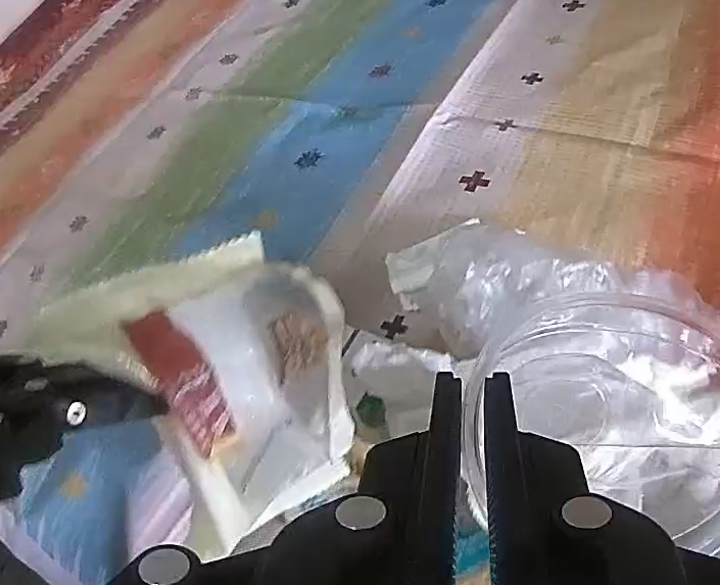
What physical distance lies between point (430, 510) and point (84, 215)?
530 millimetres

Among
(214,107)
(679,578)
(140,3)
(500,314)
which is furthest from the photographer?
(140,3)

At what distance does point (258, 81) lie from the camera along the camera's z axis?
1.895 ft

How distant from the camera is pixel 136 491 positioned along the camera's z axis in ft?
1.088

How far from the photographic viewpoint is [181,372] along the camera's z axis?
0.479 feet

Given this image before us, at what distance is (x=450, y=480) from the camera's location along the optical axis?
0.089 metres

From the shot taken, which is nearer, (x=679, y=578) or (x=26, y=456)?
(x=679, y=578)

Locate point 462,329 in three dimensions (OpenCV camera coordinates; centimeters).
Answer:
(4.1, 1.5, 25.2)

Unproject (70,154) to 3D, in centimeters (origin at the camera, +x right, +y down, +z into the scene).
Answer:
(-31.8, -14.0, 61.8)

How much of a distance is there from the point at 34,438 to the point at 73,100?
0.695 m

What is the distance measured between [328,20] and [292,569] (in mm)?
627

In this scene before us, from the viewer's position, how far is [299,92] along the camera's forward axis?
541 mm

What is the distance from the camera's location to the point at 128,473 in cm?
34.4

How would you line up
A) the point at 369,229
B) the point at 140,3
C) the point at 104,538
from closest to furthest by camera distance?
1. the point at 104,538
2. the point at 369,229
3. the point at 140,3

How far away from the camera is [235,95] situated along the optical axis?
0.572 metres

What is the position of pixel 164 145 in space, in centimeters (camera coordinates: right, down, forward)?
(-18.6, -13.3, 55.8)

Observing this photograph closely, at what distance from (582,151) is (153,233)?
1.081 feet

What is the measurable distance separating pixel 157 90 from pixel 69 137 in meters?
0.119

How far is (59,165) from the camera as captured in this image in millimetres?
610

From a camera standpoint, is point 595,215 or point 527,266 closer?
point 527,266

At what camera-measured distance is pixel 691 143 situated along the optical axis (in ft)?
1.191

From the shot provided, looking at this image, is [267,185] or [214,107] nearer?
[267,185]

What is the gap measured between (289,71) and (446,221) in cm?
27.3
